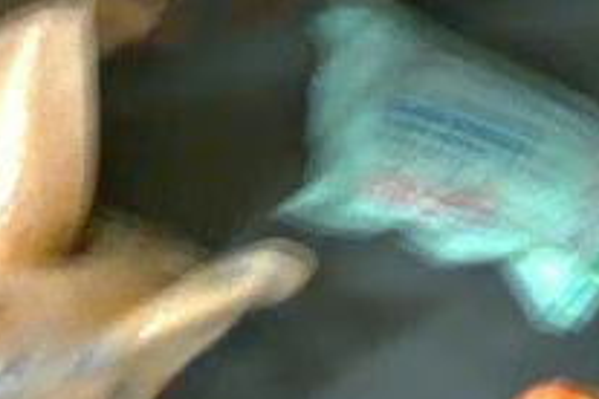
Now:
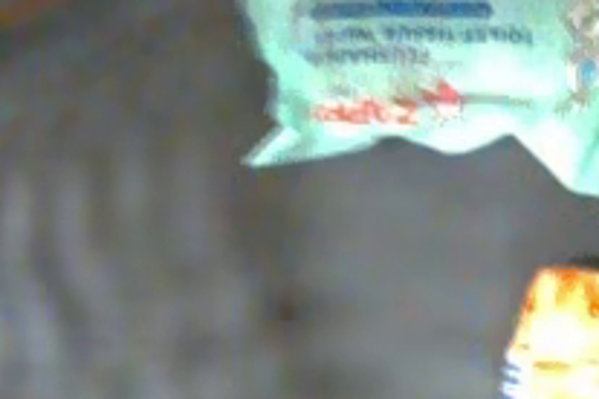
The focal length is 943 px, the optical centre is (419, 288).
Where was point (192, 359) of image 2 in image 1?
out of view
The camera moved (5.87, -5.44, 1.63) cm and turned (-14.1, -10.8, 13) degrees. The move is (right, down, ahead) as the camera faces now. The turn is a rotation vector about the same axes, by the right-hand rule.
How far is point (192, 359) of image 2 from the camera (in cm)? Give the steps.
Same point in image 1: out of view, so can't triangulate
Depth ≈ 30.8 cm
